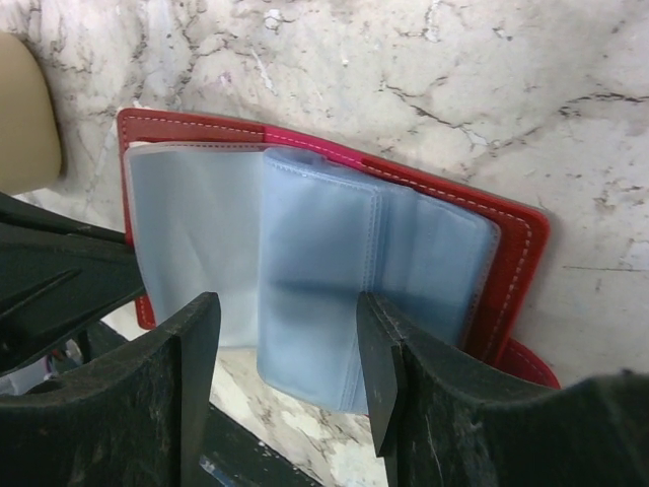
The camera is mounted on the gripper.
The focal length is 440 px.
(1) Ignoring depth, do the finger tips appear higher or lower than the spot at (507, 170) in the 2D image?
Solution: Lower.
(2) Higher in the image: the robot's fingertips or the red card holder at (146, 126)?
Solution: The red card holder at (146, 126).
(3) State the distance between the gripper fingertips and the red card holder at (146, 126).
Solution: 8.3 cm.
